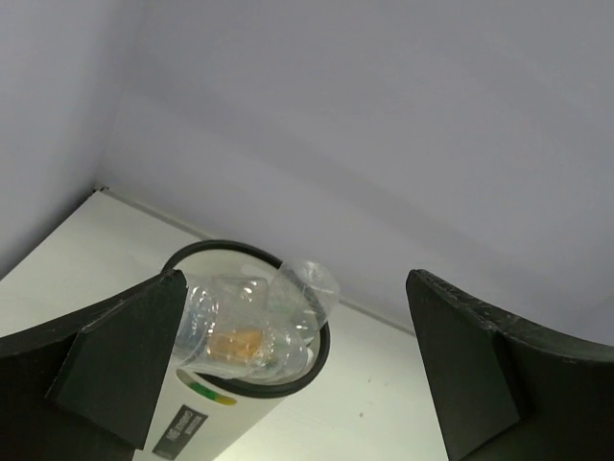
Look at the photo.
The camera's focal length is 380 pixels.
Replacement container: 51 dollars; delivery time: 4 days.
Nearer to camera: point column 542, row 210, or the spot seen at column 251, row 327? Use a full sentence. Looking at point column 542, row 210 and the spot seen at column 251, row 327, the camera sits closer to the spot seen at column 251, row 327.
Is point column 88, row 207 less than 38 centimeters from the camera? no
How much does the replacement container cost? The replacement container costs 51 dollars.
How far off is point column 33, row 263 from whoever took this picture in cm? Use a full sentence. Point column 33, row 263 appears at a camera distance of 56.3 centimeters.
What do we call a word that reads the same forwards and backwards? A palindrome
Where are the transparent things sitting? In the white, dark-rimmed container
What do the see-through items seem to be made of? Clear plastic
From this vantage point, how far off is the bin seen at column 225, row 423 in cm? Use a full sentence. In this image, the depth of the bin seen at column 225, row 423 is roughly 37.1 centimeters.
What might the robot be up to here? It seems to be handling clear items at a white container, perhaps putting them in or taking them out.
